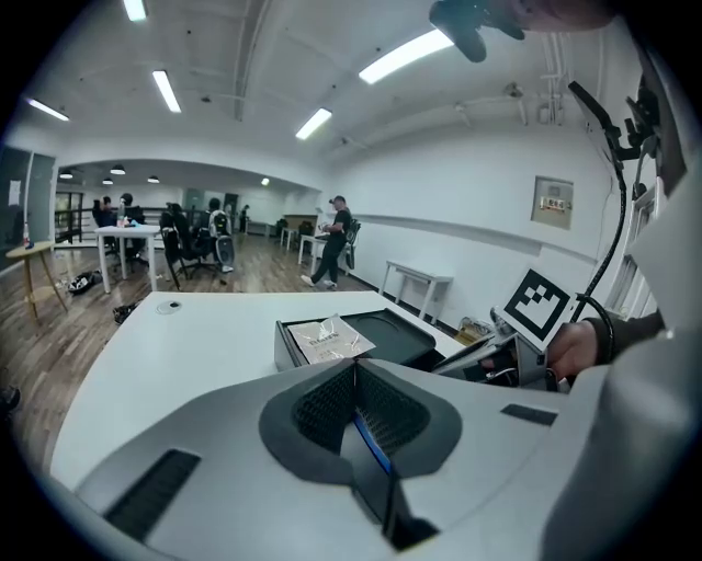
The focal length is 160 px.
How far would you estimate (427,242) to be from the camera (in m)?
2.370

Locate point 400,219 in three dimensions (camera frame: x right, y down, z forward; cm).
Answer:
(81.5, -101.9, 271.6)

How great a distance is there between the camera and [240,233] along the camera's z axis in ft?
15.615

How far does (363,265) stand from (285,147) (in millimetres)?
3541

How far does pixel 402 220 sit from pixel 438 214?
66.3 cm

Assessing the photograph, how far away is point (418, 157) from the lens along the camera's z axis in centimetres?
228.8

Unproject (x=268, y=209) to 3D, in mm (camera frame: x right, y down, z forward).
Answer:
(-2809, -2277, 4902)

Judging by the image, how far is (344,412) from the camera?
0.292 feet

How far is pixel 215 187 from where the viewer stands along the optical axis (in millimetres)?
3374

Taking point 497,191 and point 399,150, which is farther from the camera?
point 399,150

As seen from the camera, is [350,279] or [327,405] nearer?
[327,405]

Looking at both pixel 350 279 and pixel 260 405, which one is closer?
pixel 260 405

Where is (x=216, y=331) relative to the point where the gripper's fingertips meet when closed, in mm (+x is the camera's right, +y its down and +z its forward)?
(-281, 52, 159)

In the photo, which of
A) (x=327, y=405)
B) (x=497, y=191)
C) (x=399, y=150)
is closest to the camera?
(x=327, y=405)

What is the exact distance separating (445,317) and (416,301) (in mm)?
524

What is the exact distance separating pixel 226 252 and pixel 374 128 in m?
3.436

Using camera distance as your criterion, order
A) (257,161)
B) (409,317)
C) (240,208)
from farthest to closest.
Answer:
(240,208), (257,161), (409,317)

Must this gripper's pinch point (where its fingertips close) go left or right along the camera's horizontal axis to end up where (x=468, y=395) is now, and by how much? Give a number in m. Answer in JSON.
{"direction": "right", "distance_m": 0.043}

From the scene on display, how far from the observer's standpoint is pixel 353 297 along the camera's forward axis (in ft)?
2.025

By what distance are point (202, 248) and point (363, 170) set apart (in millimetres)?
3415

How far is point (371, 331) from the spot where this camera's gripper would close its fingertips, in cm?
17.9

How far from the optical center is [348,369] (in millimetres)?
94

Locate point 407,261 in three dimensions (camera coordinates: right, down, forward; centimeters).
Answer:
(89.0, -28.7, 265.9)

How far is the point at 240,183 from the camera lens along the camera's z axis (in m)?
4.007

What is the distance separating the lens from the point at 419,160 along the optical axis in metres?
2.283

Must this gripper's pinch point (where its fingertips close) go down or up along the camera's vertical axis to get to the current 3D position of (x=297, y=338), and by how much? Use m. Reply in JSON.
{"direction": "down", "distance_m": 0.028}

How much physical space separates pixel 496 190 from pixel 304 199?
513.3 centimetres
